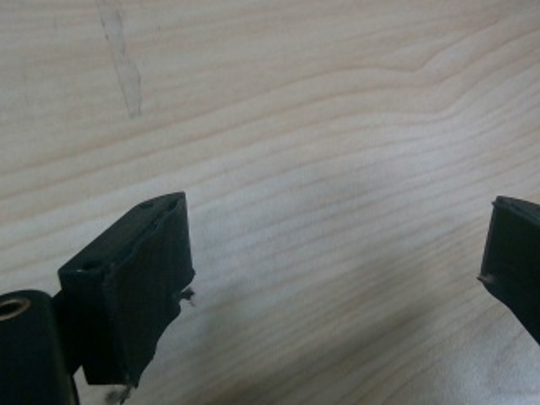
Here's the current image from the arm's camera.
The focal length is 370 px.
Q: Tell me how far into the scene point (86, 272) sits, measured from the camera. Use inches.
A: 2.6 inches.
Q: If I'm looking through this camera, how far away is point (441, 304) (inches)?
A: 4.4 inches.
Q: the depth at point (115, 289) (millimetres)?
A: 67 millimetres.
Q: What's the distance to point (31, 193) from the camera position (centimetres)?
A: 14.1 centimetres.
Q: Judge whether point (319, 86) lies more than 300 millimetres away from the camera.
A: No.
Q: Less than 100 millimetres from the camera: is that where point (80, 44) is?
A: No.
